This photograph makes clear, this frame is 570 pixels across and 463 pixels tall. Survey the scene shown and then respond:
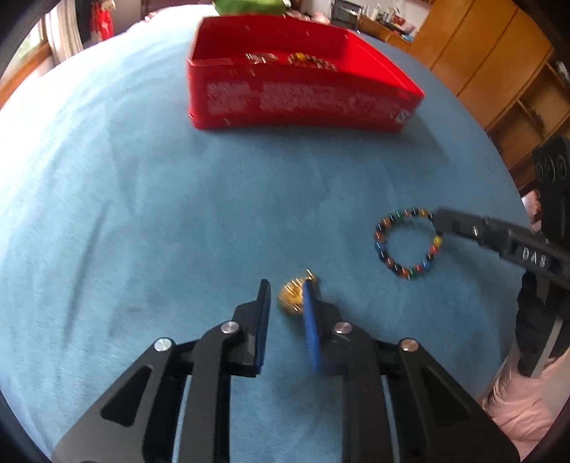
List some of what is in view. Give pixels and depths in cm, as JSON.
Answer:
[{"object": "small gold pendant", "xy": [292, 295], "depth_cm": 13.0}, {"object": "blue cloth", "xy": [141, 213], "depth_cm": 13.2}]

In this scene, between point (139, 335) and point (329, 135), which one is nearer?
point (139, 335)

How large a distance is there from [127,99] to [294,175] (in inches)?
8.94

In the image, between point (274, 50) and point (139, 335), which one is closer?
point (139, 335)

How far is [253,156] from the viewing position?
0.556 ft

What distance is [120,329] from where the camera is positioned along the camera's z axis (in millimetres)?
101

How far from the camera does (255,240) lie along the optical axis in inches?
5.67

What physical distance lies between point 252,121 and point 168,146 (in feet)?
0.26

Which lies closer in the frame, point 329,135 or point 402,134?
point 329,135

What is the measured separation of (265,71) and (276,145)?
0.219ft

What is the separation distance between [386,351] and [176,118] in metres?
0.23

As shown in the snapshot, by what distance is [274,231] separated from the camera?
149mm

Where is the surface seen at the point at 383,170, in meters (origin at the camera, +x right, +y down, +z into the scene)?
(0.098, -0.063, 0.198)

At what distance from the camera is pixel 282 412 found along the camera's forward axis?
0.10 m

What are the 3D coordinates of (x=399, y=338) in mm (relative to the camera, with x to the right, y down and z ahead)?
(88, 81, 139)

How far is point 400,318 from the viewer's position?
0.477ft

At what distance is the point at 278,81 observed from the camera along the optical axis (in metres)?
0.14

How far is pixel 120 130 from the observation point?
0.502ft
